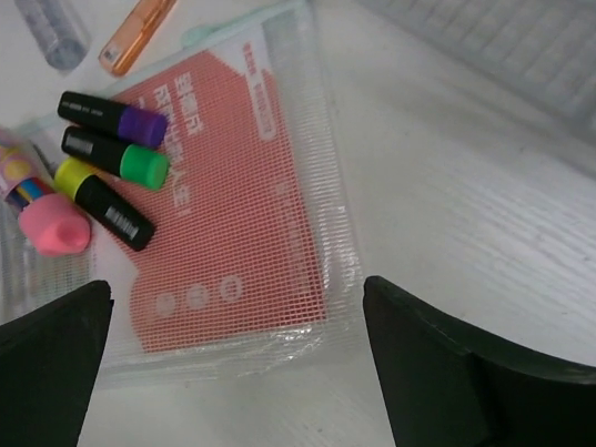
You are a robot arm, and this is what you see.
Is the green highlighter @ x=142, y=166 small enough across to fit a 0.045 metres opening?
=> yes
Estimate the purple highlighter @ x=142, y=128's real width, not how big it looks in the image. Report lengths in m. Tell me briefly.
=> In reality, the purple highlighter @ x=142, y=128 is 0.025 metres wide.
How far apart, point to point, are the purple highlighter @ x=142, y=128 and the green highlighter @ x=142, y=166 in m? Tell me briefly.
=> Going straight from the purple highlighter @ x=142, y=128 to the green highlighter @ x=142, y=166 covers 0.029 metres.
